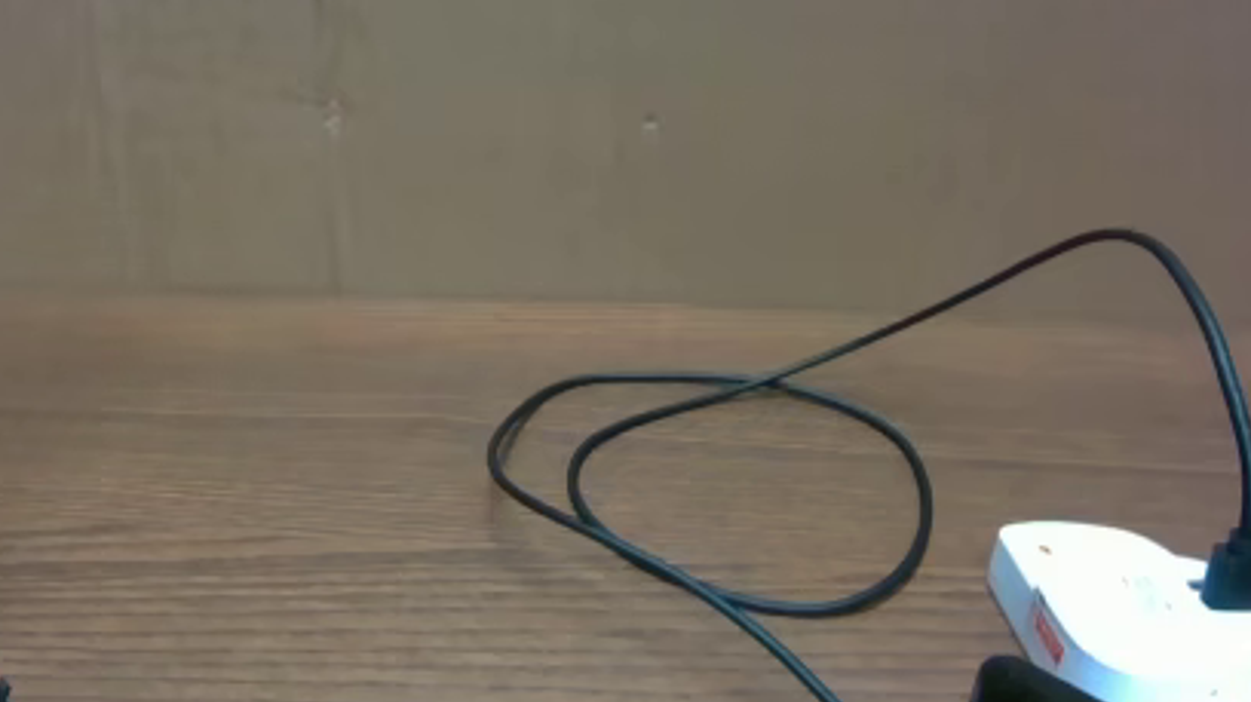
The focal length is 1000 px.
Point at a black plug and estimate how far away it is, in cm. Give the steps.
Pixel: (1240, 559)
Opposite edges: (1225, 609), (1249, 536)
Size in pixels = √((1249 - 1225)² + (609 - 536)²) = 77 px
True size ≈ 2.3 cm
Distance from the camera = focal length × true size / size in pixels = 1000 × 2.3 / 77 = 29.9 cm
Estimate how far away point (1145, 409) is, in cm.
49.9
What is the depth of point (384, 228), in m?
0.63
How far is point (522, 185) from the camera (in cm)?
60.7
